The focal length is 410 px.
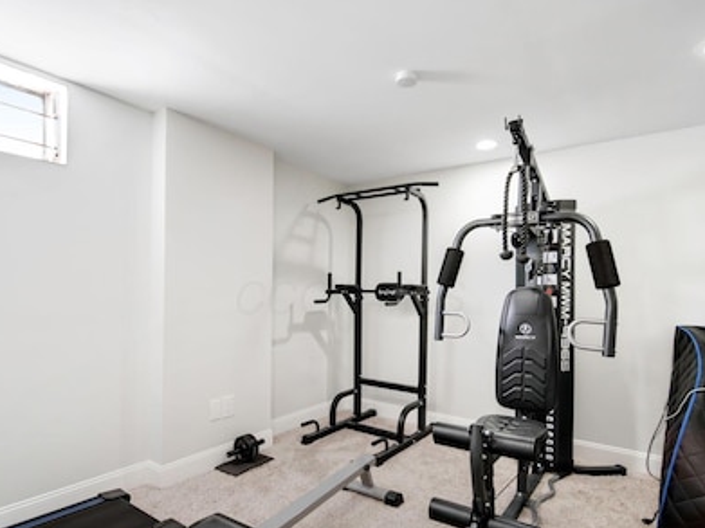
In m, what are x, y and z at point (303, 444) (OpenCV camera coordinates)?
(-0.40, 1.51, 3.26)

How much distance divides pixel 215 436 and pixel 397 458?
136 cm

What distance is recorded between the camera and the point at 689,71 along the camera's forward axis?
7.16 feet

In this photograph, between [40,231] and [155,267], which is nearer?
[40,231]

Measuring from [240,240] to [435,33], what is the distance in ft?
6.34

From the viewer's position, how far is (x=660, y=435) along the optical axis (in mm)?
2759

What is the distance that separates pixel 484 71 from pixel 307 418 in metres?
3.12

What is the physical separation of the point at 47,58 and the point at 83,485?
2.37m

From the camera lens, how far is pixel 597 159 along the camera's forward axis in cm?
315

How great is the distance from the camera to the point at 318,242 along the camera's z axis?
160 inches

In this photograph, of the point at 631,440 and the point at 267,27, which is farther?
the point at 631,440

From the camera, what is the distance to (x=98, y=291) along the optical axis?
2.50 meters

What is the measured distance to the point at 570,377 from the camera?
9.07ft

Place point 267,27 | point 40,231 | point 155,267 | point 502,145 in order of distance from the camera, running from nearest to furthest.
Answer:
point 267,27, point 40,231, point 155,267, point 502,145

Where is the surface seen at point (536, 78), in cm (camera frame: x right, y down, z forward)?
(98, -98, 228)

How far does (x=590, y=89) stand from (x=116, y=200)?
2894 millimetres

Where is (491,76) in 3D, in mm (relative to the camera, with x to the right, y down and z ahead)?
(738, -982, 2268)

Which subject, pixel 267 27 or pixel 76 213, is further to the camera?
pixel 76 213

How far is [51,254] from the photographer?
7.57 ft

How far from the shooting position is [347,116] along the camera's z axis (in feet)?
9.13

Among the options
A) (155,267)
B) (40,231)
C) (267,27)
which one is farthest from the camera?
(155,267)

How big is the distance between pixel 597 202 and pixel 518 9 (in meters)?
1.87

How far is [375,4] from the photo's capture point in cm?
175
